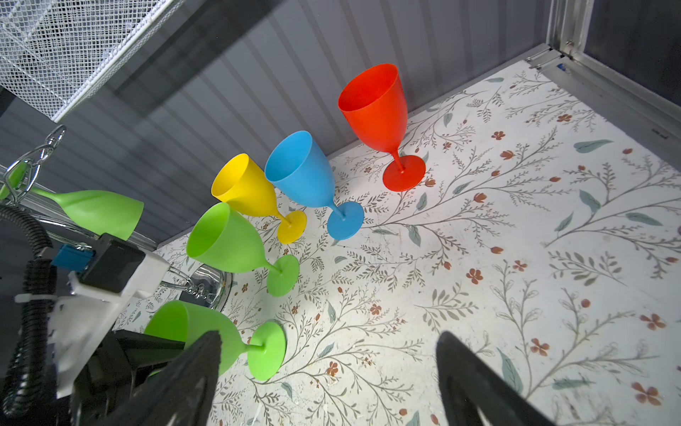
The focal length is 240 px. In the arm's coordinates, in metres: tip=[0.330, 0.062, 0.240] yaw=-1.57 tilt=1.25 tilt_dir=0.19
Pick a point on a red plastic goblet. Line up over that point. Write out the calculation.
Red plastic goblet: at (374, 86)
Going straight down, the gripper lands at: (436, 399)
Offset right in the picture ≈ 0.041 m (as if seen from straight overhead; perspective puts the point's pixel left of the landing spot)
Offset up in the picture ≈ 0.321 m
Picture right, in the arm's axes = (cos(yaw), sin(yaw)) = (cos(-1.57), sin(-1.57)) = (0.001, -1.000)
Picture up, in the arm's axes = (-sin(yaw), cos(yaw)) = (1.000, 0.001)
Move = offset right * picture right + offset up * picture up = 0.041 * (0.001, -1.000) + 0.321 * (1.000, 0.001) = (0.321, -0.041) m
New position = tip + move = (0.330, 0.062) + (0.321, -0.041) = (0.651, 0.021) m
Distance to move = sqrt(0.321^2 + (-0.041)^2) = 0.324 m
Lined up before moving (within 0.02 m)? 0.324 >= 0.02, so no
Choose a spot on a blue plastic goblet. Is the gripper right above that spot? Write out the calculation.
Blue plastic goblet: at (299, 172)
Going straight down, the gripper lands at: (436, 399)
Offset right in the picture ≈ -0.073 m
Offset up in the picture ≈ 0.203 m
Picture right, in the arm's axes = (cos(yaw), sin(yaw)) = (cos(-1.57), sin(-1.57)) = (0.001, -1.000)
Picture up, in the arm's axes = (-sin(yaw), cos(yaw)) = (1.000, 0.001)
Move = offset right * picture right + offset up * picture up = -0.073 * (0.001, -1.000) + 0.203 * (1.000, 0.001) = (0.203, 0.073) m
New position = tip + move = (0.330, 0.062) + (0.203, 0.073) = (0.533, 0.135) m
Distance to move = sqrt(0.203^2 + 0.073^2) = 0.216 m
Lined up (within 0.02 m)? 0.216 >= 0.02, so no
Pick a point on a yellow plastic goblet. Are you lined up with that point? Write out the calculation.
Yellow plastic goblet: at (242, 187)
Going straight down, the gripper lands at: (436, 399)
Offset right in the picture ≈ -0.186 m
Offset up in the picture ≈ 0.243 m
Picture right, in the arm's axes = (cos(yaw), sin(yaw)) = (cos(-1.57), sin(-1.57)) = (0.001, -1.000)
Picture up, in the arm's axes = (-sin(yaw), cos(yaw)) = (1.000, 0.001)
Move = offset right * picture right + offset up * picture up = -0.186 * (0.001, -1.000) + 0.243 * (1.000, 0.001) = (0.243, 0.186) m
New position = tip + move = (0.330, 0.062) + (0.243, 0.186) = (0.573, 0.248) m
Distance to move = sqrt(0.243^2 + 0.186^2) = 0.306 m
Lined up (within 0.02 m)? 0.306 >= 0.02, so no
